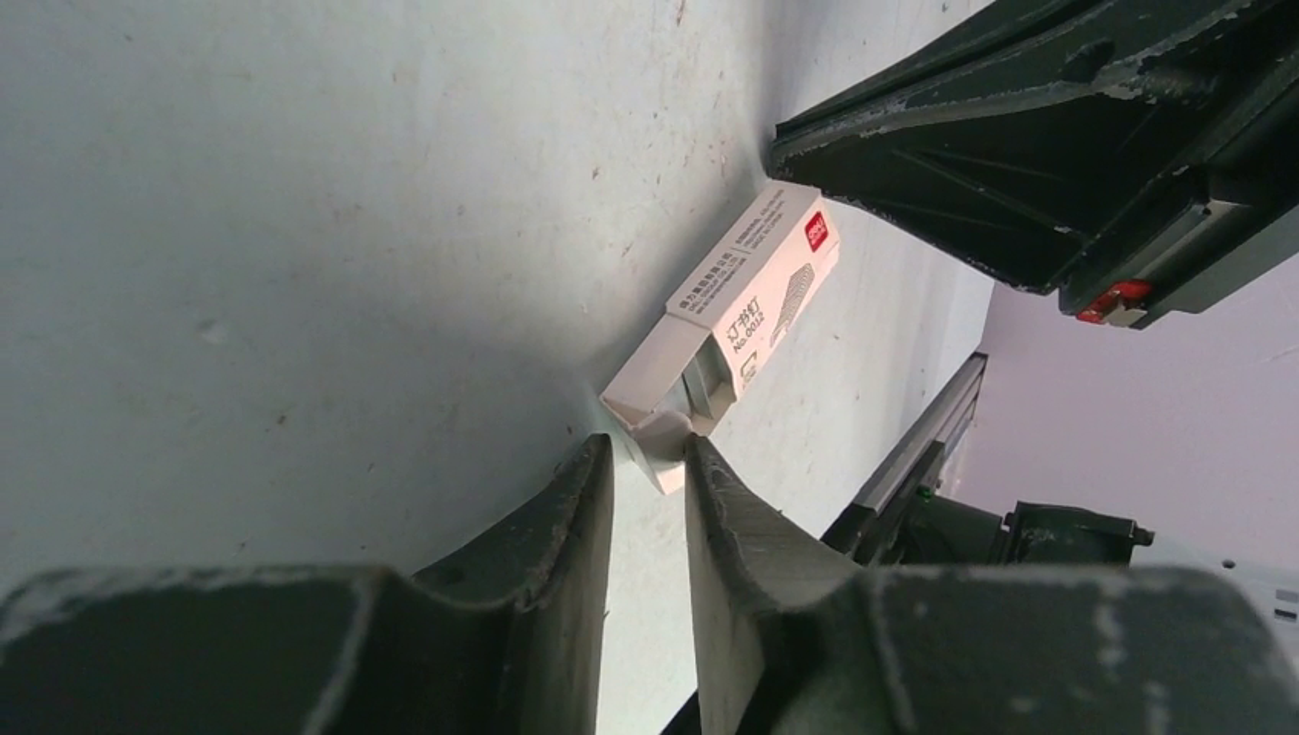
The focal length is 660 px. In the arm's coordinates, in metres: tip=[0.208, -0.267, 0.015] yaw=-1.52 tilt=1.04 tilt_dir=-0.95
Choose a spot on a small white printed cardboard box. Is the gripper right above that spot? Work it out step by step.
Small white printed cardboard box: pixel (691, 368)
Where the gripper would land: (646, 448)
Error right in the image ≈ 0.016 m
Error up in the image ≈ 0.015 m
Image right, in the arm's axes = (cos(yaw), sin(yaw)) = (cos(-1.52), sin(-1.52)) = (0.051, -0.999)
Image up, in the arm's axes = (-sin(yaw), cos(yaw)) = (0.999, 0.051)
Move = error right * image right + error up * image up = 0.016 * (0.051, -0.999) + 0.015 * (0.999, 0.051) = (0.016, -0.015) m
Goal = tip + move = (0.208, -0.267) + (0.016, -0.015) = (0.224, -0.282) m
Distance to move = sqrt(0.016^2 + (-0.015)^2) = 0.022 m
Lined up (within 0.02 m)? 0.022 >= 0.02, so no
